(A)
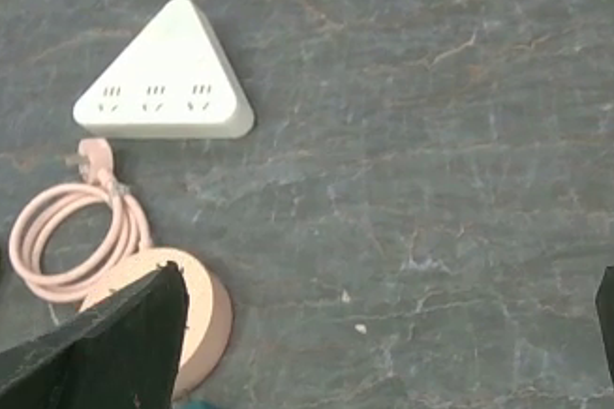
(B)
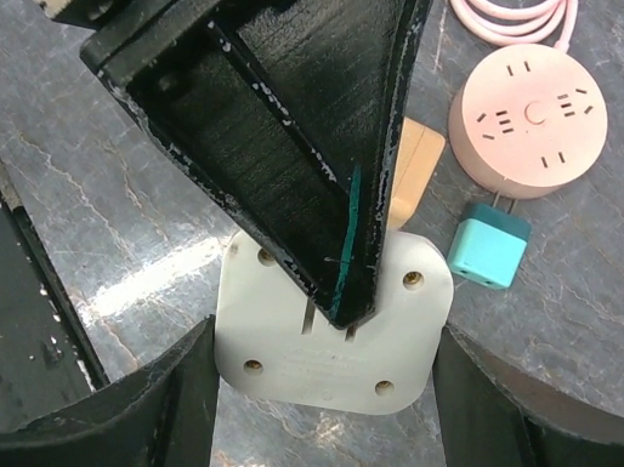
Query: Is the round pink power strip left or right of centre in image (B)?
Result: right
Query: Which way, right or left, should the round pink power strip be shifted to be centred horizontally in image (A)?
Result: right
